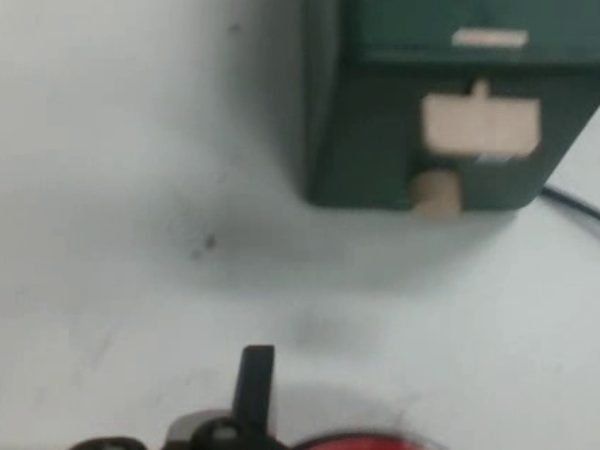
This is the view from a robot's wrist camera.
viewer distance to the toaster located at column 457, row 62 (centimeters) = 36.9
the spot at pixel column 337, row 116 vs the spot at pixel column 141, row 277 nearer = spot at pixel column 337, row 116
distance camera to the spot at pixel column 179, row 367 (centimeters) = 47.1
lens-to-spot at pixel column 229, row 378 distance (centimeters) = 47.1
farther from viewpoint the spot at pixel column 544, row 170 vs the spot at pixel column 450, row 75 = spot at pixel column 544, row 170
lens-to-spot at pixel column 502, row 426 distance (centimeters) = 47.1
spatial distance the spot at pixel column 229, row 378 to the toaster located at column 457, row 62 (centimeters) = 21.5
